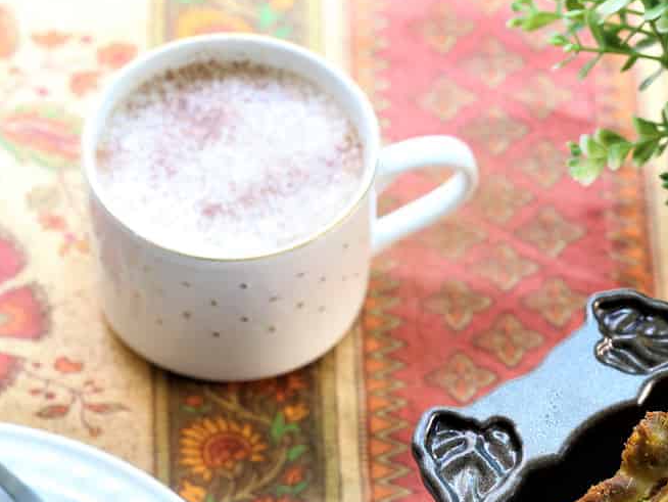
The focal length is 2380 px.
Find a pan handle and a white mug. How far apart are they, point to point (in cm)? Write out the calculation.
Pan handle: pixel (553, 396), depth ≈ 62.9 cm
White mug: pixel (269, 284), depth ≈ 68.4 cm
Difference in the image plane ≈ 8.4 cm
Depth difference = 68.4 - 62.9 = 5.5 cm
Distance = sqrt(difference in the image plane^2 + depth difference^2) = sqrt(8.4^2 + 5.5^2) = 10.0 cm
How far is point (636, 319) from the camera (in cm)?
64.4
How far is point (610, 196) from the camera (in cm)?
77.5
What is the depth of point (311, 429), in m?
0.725
